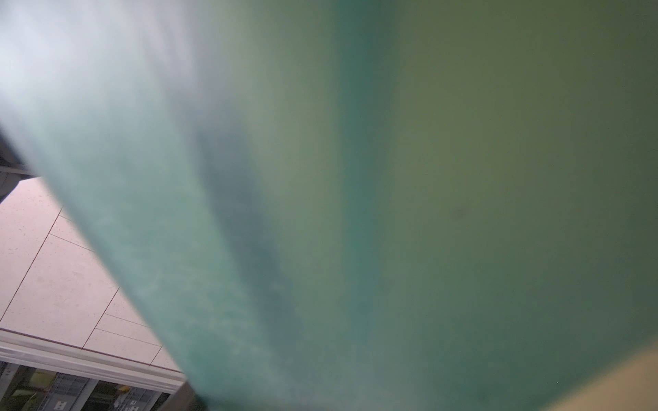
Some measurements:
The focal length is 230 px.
> How far away from the viewer does the spot at pixel [107, 346] sit, in mm? Just the number.
497
> How far away from the viewer does the spot at pixel [393, 343] sit, in mm? Just the number.
83
> How far away from the viewer does the spot at pixel [205, 391] sit, in mm? Just the number.
62
> How far away from the viewer does the spot at pixel [96, 274] sit, in mm? Just the number.
455
